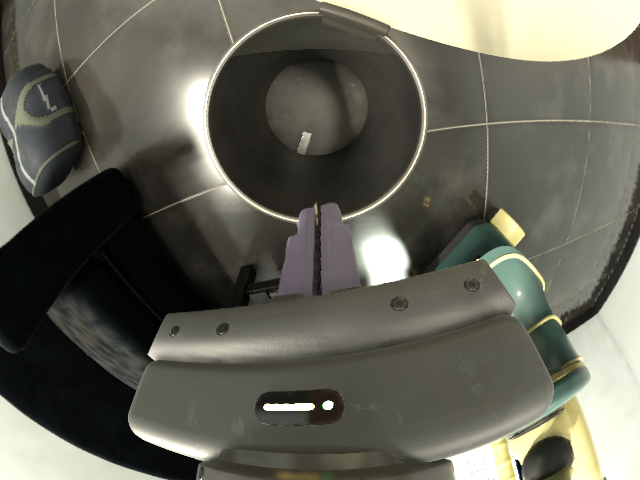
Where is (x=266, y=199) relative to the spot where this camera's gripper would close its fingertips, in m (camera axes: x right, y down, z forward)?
(-0.070, -0.039, 0.151)

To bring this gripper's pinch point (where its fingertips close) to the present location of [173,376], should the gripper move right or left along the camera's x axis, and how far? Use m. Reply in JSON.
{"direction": "left", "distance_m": 0.042}

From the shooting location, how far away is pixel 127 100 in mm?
456

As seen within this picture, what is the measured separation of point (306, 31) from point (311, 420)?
1.128 feet

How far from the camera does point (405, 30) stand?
15.7 cm

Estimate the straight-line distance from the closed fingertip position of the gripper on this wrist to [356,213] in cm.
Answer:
14.6

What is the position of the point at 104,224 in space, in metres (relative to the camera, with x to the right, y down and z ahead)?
(-0.529, -0.038, 0.430)

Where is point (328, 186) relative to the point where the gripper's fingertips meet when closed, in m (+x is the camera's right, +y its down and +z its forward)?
(0.012, -0.073, 0.230)

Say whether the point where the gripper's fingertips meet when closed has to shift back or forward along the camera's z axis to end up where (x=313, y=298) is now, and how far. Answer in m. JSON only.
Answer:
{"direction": "back", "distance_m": 0.085}

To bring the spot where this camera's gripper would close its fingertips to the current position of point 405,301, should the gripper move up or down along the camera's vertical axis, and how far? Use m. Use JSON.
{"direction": "down", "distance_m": 0.029}

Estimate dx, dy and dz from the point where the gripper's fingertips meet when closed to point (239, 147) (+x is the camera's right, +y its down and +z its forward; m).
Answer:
(-0.117, -0.120, 0.167)

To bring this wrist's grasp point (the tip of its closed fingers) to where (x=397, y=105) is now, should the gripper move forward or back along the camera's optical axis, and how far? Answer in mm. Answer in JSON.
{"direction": "forward", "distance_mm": 142}

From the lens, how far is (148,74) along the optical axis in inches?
16.76

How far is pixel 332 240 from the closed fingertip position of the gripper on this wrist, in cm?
4.4

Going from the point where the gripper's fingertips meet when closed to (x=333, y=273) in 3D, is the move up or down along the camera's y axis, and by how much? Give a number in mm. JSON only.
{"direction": "down", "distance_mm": 26}

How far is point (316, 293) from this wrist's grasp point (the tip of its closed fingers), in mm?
69

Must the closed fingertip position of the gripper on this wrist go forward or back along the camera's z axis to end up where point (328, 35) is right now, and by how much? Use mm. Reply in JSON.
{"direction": "forward", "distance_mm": 86}

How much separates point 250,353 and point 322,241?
0.07m

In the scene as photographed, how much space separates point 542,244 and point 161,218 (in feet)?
4.94

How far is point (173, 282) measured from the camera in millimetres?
683
